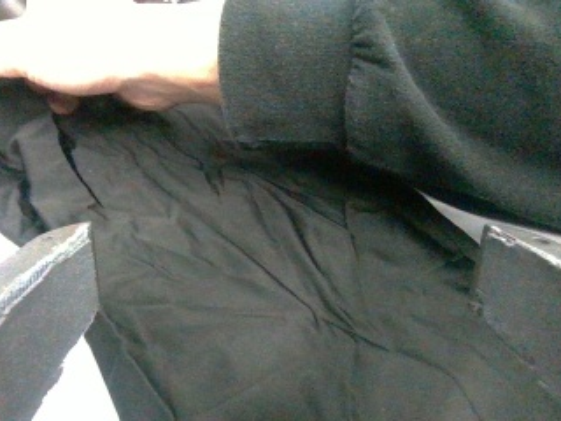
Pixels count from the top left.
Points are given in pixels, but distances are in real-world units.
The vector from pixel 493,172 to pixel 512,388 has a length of 84mm.
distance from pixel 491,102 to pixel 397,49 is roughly 39mm
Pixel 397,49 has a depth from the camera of 146mm.
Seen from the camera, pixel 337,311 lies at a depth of 166mm.
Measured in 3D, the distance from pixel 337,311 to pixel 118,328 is 90mm.
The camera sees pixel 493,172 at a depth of 156mm.
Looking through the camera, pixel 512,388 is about 154mm away.
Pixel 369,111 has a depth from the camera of 156mm.
